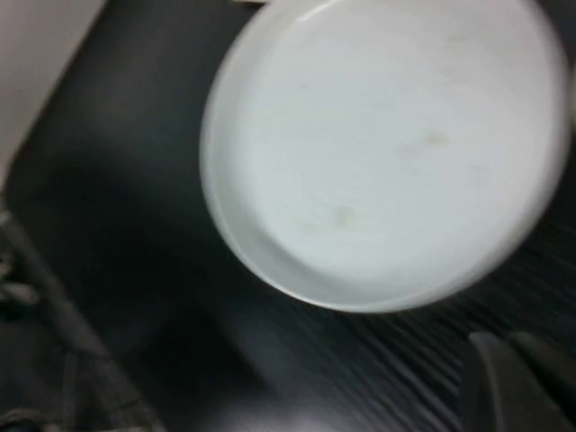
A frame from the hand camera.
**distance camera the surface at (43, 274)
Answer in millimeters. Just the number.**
405

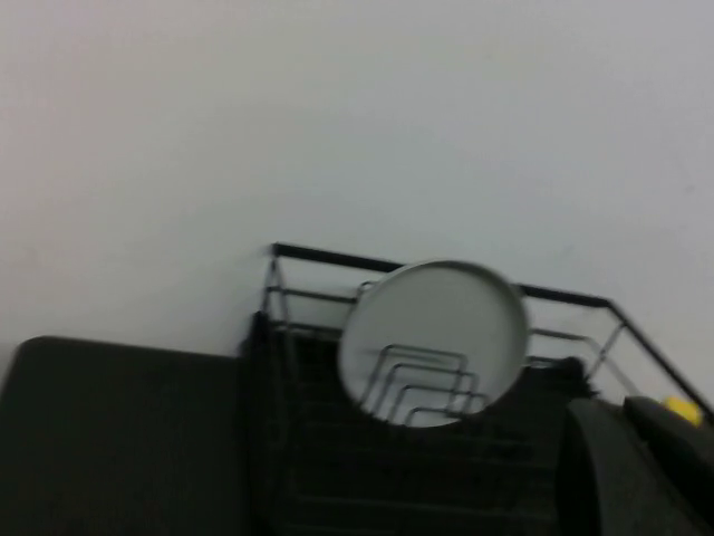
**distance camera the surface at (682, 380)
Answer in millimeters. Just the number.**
706

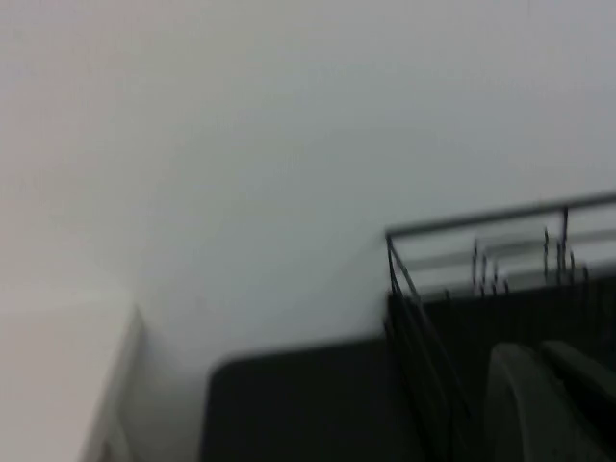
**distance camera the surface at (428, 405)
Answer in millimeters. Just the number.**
578

